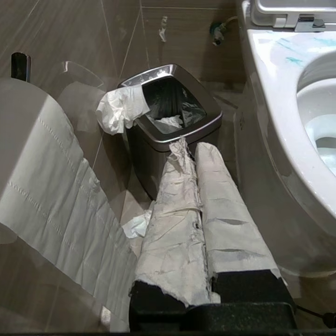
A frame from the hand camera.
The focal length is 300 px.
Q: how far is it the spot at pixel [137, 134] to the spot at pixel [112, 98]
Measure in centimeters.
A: ~9.6 centimeters
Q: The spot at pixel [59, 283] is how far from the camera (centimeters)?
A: ~46.8 centimeters
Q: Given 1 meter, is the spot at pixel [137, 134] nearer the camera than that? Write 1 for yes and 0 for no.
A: 1
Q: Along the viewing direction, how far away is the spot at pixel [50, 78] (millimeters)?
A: ~404 millimeters
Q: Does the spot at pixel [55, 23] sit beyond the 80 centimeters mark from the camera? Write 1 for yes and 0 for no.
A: 0
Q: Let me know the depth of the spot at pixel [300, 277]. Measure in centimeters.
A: ~72.7 centimeters
